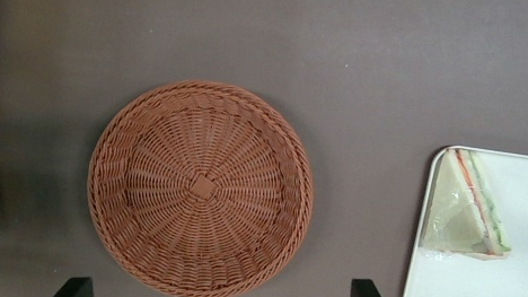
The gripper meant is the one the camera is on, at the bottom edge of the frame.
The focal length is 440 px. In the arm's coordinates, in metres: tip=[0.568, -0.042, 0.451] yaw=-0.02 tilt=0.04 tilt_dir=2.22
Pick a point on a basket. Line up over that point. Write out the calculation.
Basket: pixel (201, 178)
Where the gripper would land: (254, 140)
Offset right in the picture: about -0.074 m
Offset up in the picture: about -0.054 m
Picture right, in the arm's axes = (cos(yaw), sin(yaw)) = (cos(-0.02), sin(-0.02)) = (1.000, -0.020)
Picture up, in the arm's axes = (-sin(yaw), cos(yaw)) = (0.020, 1.000)
Move = offset right * picture right + offset up * picture up = -0.074 * (1.000, -0.020) + (-0.054) * (0.020, 1.000) = (-0.075, -0.053) m
Goal = tip + move = (0.568, -0.042) + (-0.075, -0.053) = (0.493, -0.095) m
Length of the move = sqrt((-0.075)^2 + (-0.053)^2) = 0.092 m
Lined up already (within 0.02 m)? 0.092 >= 0.02, so no
